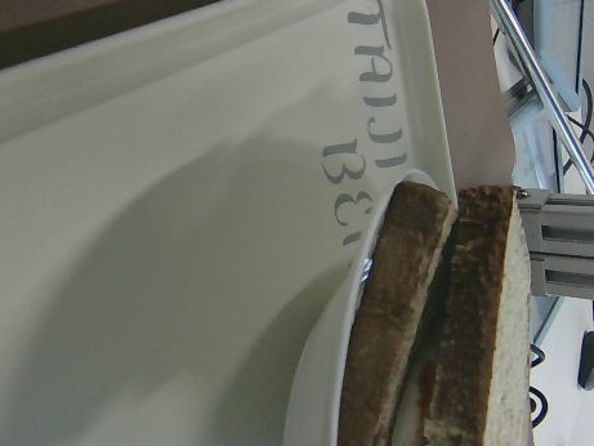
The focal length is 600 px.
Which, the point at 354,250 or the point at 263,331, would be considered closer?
the point at 263,331

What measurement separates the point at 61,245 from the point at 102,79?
0.138 ft

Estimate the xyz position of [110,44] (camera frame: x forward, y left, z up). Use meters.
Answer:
(0.140, 0.044, 0.042)

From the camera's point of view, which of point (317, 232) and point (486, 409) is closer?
point (486, 409)

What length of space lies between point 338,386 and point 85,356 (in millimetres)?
65

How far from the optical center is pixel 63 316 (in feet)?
0.477

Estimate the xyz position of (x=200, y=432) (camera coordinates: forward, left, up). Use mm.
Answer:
(186, 30, -65)

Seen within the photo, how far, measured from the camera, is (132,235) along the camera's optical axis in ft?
0.527

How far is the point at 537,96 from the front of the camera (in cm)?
71.4

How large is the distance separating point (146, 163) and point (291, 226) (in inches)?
2.75

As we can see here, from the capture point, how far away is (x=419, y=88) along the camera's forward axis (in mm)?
281

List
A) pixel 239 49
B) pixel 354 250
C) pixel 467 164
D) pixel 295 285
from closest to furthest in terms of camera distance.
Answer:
pixel 239 49 < pixel 295 285 < pixel 354 250 < pixel 467 164

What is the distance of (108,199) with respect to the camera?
154mm

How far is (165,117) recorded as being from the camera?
0.167m

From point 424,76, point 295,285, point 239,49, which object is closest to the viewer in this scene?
point 239,49

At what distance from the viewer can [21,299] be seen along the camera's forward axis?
0.136 metres

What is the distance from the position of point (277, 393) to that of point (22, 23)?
0.146 m

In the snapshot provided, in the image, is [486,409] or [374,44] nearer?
[486,409]

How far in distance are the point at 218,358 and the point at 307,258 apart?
5.5 centimetres

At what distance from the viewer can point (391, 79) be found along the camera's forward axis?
26.9cm

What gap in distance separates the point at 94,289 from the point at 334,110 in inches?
4.85

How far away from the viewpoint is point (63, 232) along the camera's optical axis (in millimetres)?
144

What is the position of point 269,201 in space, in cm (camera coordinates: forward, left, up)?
(20.7, 0.9, 0.7)
